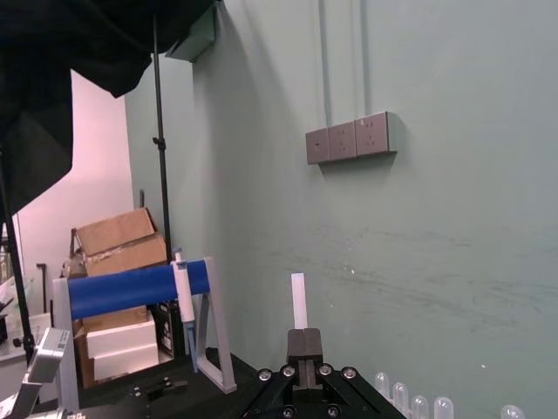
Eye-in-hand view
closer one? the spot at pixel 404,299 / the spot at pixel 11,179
The spot at pixel 404,299
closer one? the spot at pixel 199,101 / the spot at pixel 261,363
The spot at pixel 261,363
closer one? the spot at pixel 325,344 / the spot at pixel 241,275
The spot at pixel 325,344
